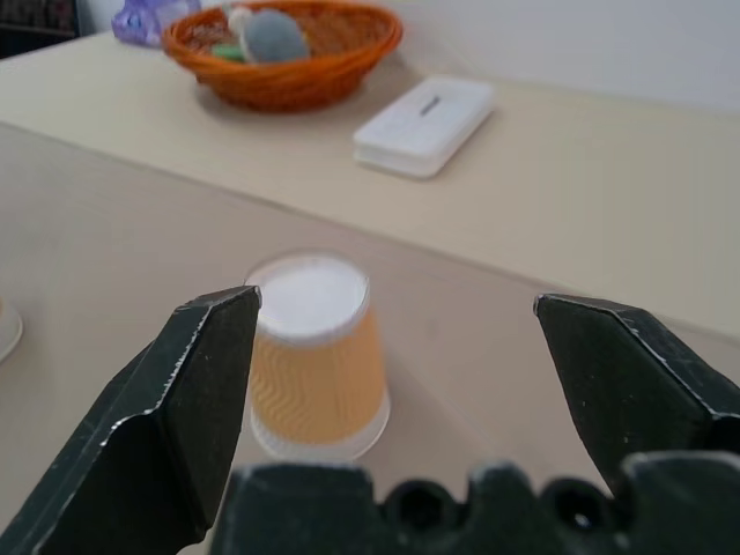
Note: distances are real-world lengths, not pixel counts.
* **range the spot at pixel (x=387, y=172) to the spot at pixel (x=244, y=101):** 21 centimetres
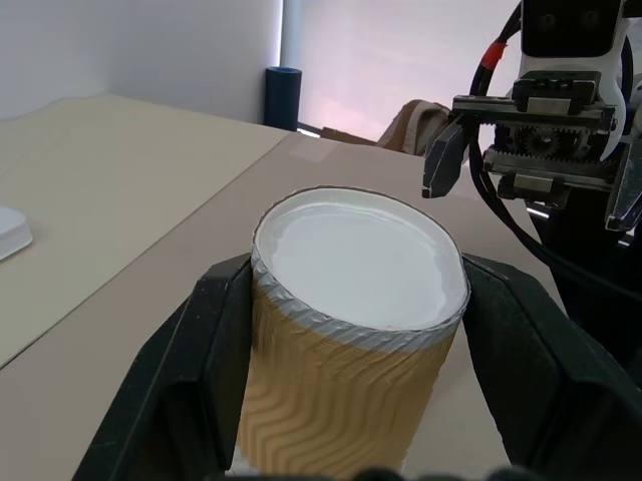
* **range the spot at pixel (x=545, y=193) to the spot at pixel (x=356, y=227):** 14 centimetres
